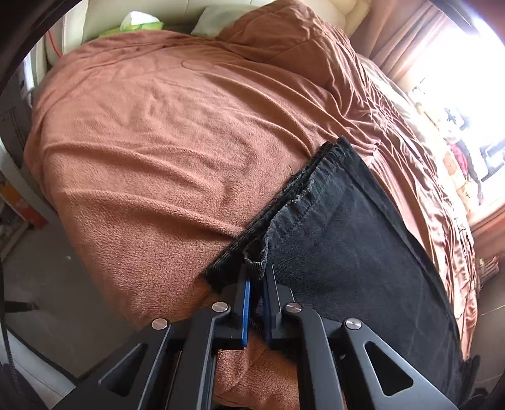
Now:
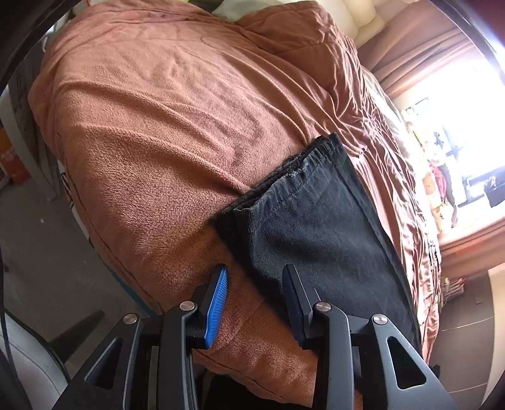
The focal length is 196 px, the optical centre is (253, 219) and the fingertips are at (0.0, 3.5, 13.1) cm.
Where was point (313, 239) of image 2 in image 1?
[326, 266]
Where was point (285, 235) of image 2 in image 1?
[291, 270]
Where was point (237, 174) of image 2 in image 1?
[228, 214]
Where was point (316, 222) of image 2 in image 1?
[330, 245]
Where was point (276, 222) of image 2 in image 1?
[280, 258]
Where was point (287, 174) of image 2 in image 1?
[289, 202]
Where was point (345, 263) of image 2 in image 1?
[368, 283]
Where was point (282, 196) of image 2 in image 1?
[285, 228]
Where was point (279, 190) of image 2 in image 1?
[280, 223]
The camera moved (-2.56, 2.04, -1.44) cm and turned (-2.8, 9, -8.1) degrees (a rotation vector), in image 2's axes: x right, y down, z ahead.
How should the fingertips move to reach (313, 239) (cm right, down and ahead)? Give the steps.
Same point in image 1: (326, 266)
Lens distortion: small
Without the rotation = (326, 266) rotated by (2.8, -9, 8.1) degrees = (286, 261)
Disparity in x = 286 - 313 = -27 px
Pixels from centre = 286 - 253 = 33 px
Depth = (focal length * move right - pixels from centre * move ahead) / disparity = (196 * (-2.56) - 33 * (-1.44)) / (-27) = (-501.76 - (-47.52)) / (-27) = -454.24 / (-27) = 16.8 cm
Right of the camera ~ 5.3 cm
Down from the camera ~ 1.7 cm
From the fingertips = (right, down, depth) - fingertips = (5.3, 1.7, 16.8) - (0.0, 3.5, 13.1) = (5.3, -1.8, 3.7) cm
Between the fingers? no
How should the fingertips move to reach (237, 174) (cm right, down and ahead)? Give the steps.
Same point in image 1: (228, 214)
Lens distortion: small
Without the rotation = (228, 214) rotated by (2.8, -9, 8.1) degrees = (197, 198)
Disparity in x = 197 - 237 = -40 px
Pixels from centre = 197 - 253 = -56 px
Depth = (focal length * move right - pixels from centre * move ahead) / disparity = (196 * (-2.56) - (-56) * (-1.44)) / (-40) = (-501.76 - 80.64) / (-40) = -582.4 / (-40) = 14.6 cm
Right of the camera = (x - centre x) * depth / focal length = (237 - 253) * 14.6 / 196 = -1.2 cm
Down from the camera = (y - centre y) * depth / focal length = (174 - 219) * 14.6 / 196 = -3.4 cm
From the fingertips = (right, down, depth) - fingertips = (-1.2, -3.4, 14.6) - (0.0, 3.5, 13.1) = (-1.2, -6.9, 1.5) cm
Between the fingers? no
